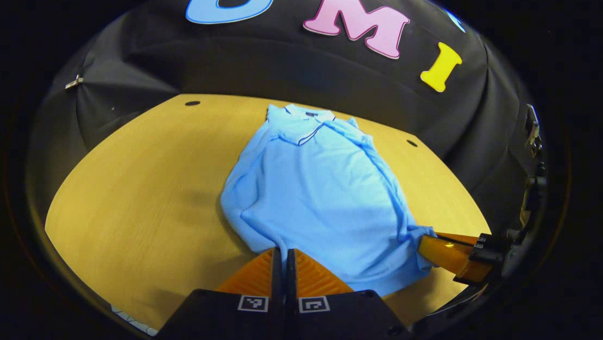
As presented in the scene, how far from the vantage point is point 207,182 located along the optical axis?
0.223m

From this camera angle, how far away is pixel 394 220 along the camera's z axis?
0.232 metres

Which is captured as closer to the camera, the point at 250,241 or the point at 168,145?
the point at 250,241

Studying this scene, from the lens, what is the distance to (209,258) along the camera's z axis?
140 millimetres

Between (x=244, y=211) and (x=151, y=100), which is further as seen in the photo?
(x=151, y=100)

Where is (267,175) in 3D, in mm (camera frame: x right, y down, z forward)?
(-52, 9, 256)

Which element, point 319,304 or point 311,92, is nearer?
point 319,304

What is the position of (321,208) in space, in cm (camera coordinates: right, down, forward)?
(2.8, 5.9, 22.9)

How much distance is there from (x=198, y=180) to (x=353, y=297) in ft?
0.806

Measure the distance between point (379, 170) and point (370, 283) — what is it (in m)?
0.250

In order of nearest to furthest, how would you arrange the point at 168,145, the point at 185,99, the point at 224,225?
the point at 224,225, the point at 168,145, the point at 185,99

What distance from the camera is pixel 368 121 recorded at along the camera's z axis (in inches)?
25.65

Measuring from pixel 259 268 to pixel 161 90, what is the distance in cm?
75.1

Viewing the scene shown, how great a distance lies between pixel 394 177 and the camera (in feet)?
1.020

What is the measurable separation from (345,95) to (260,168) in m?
0.484

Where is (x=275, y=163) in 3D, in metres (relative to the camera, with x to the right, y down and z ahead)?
(-0.043, -0.012, 0.284)

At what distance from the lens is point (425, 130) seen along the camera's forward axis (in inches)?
26.80

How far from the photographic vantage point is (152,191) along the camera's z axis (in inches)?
7.03

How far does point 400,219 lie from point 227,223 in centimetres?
25.1

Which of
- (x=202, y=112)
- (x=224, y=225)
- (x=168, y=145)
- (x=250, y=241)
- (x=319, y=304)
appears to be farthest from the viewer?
(x=202, y=112)

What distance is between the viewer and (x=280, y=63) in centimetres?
45.9

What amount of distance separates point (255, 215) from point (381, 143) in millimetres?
444

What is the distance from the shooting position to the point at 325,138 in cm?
40.0
